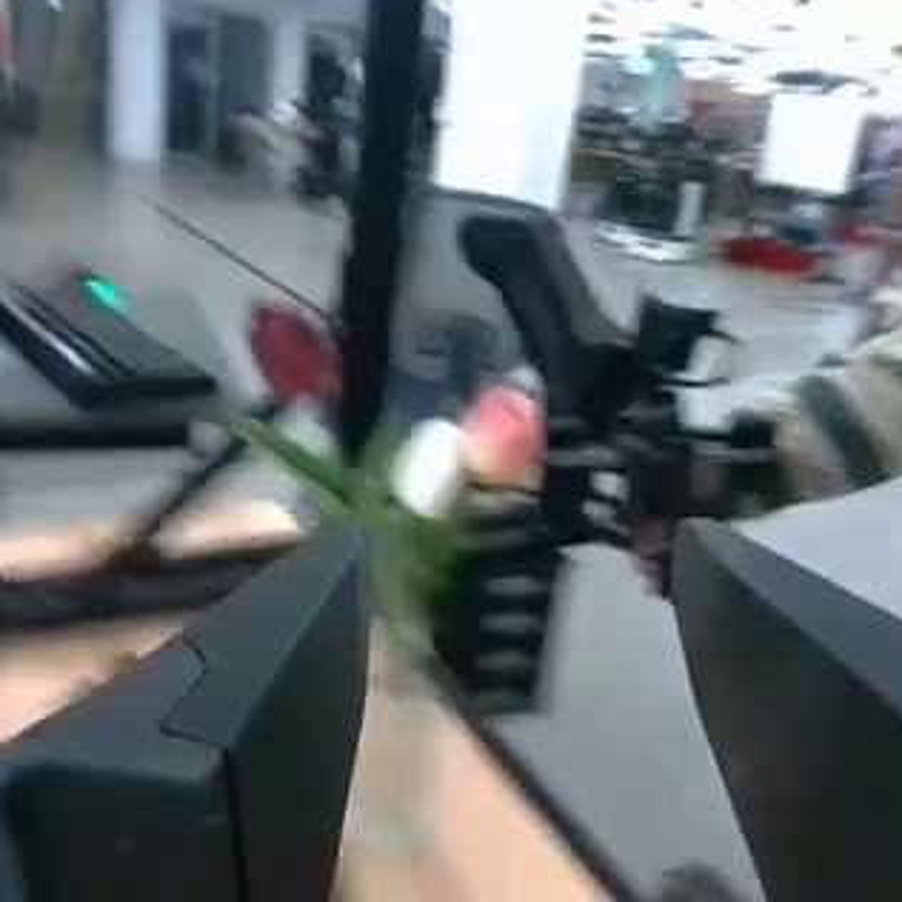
Question: The red tulip at x=292, y=341 less wide than 9cm?
1. Yes
2. No
Answer: 1

Question: How much distance separates the camera from the red tulip at x=292, y=341?
1. 169cm
2. 40cm
3. 65cm
4. 105cm
Answer: 2

